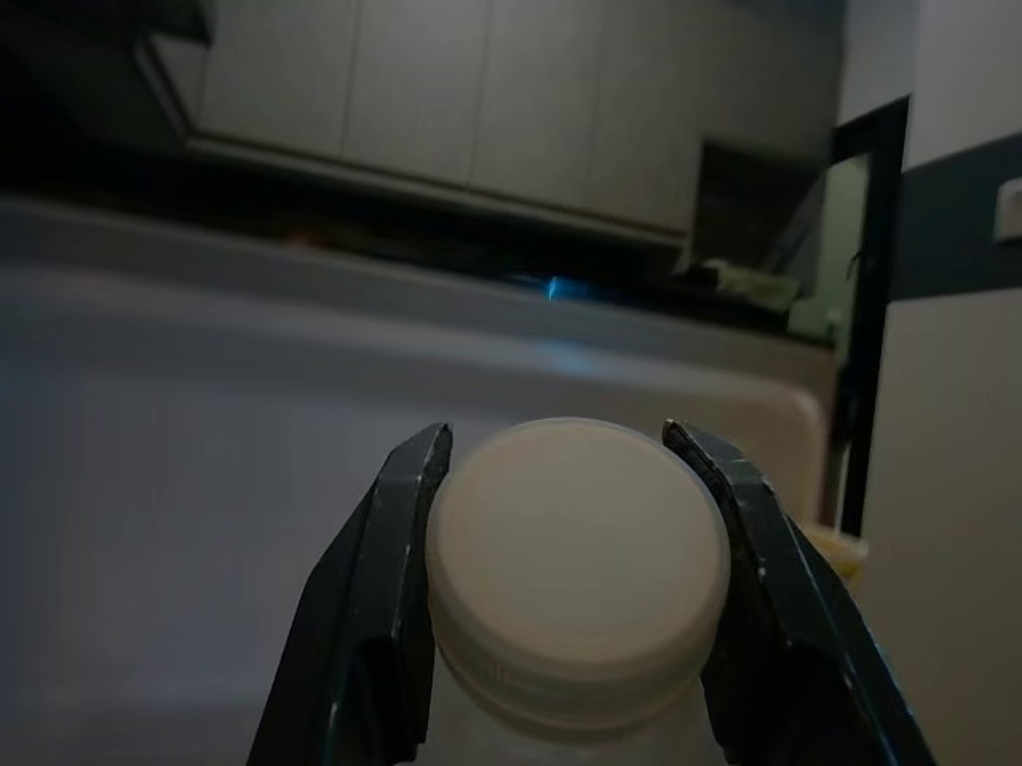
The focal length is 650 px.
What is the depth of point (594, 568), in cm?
7.4
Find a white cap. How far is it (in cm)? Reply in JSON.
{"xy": [580, 562], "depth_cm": 7.4}
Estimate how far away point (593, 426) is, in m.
0.090
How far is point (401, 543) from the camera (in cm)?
7.5
